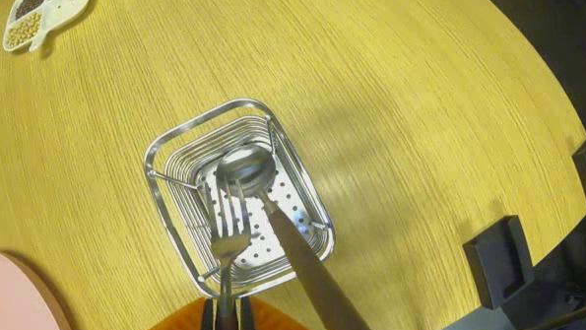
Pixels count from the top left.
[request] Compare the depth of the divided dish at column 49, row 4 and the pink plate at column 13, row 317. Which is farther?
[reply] divided dish
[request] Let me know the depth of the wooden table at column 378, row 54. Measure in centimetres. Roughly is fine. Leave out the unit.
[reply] 29
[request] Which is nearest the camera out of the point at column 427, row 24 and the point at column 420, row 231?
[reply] point at column 420, row 231
